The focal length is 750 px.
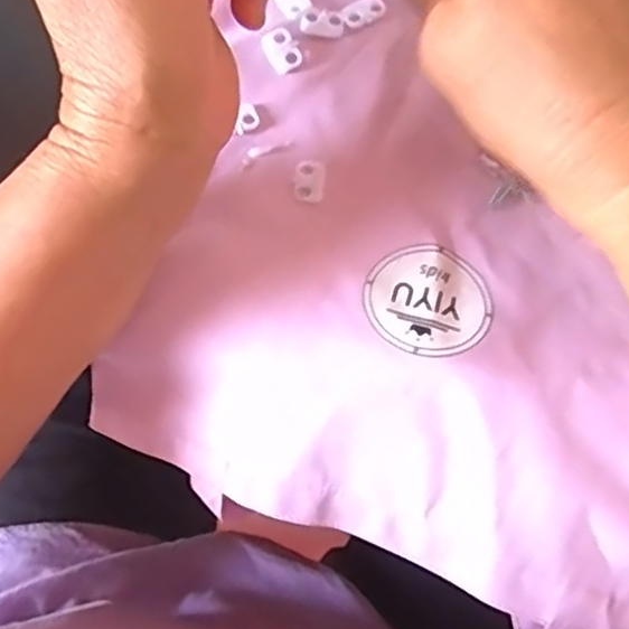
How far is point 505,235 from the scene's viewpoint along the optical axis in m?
0.301

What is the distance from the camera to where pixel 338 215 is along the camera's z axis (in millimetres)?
300

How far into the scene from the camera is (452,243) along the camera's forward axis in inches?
11.65

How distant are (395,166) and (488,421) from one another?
0.110m

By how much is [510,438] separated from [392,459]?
0.043m

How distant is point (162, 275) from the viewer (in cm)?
28.9

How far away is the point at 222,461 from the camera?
29.1 centimetres

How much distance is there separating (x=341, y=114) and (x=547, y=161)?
0.387 feet

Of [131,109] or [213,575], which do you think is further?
[213,575]

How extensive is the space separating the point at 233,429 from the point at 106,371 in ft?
0.196

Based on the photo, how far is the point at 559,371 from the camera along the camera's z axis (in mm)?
274

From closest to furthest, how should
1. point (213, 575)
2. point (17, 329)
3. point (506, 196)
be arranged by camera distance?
1. point (17, 329)
2. point (506, 196)
3. point (213, 575)

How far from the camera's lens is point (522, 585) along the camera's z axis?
274mm

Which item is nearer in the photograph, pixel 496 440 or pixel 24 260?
pixel 24 260

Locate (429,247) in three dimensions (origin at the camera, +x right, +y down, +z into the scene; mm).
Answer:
(44, -26, 294)

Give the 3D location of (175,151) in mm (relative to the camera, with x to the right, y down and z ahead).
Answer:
(-44, -51, 233)

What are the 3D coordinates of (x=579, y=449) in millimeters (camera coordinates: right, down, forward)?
(92, 47, 266)

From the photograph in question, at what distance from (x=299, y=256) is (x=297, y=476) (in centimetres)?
8.5

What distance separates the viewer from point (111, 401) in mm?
306

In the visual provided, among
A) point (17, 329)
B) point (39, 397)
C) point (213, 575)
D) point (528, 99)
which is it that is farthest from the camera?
point (213, 575)

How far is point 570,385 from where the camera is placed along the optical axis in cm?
27.2

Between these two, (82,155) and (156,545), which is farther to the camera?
(156,545)

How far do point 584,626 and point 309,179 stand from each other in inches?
7.77
